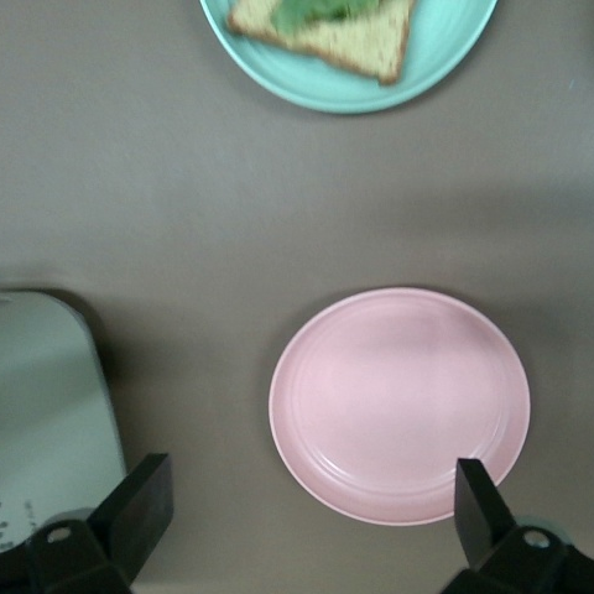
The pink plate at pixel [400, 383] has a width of 20.1 centimeters.
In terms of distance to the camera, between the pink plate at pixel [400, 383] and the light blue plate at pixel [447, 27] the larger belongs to the pink plate.
